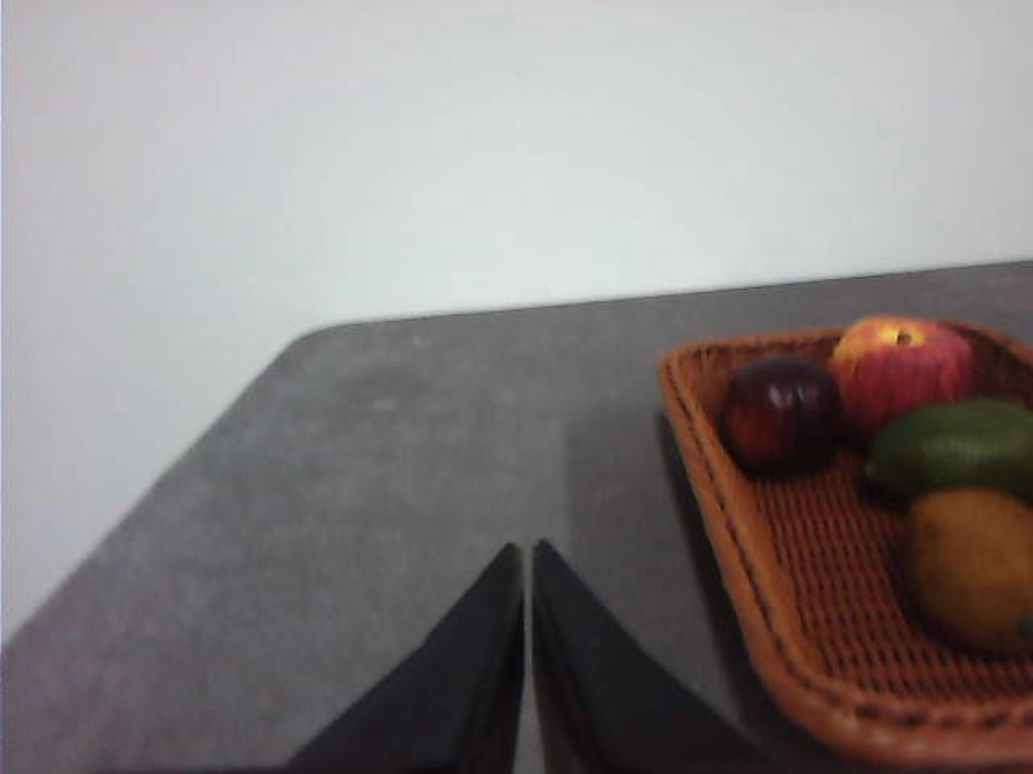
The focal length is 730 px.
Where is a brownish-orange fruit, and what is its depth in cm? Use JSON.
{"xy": [969, 568], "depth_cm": 26.4}
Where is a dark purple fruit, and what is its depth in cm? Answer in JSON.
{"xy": [778, 413], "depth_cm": 37.2}
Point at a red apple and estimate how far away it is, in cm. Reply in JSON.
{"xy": [896, 368], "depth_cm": 37.2}
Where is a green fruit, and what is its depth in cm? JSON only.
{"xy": [954, 447], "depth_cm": 32.9}
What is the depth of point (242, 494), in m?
0.463
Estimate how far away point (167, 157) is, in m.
0.687
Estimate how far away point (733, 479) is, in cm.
35.1
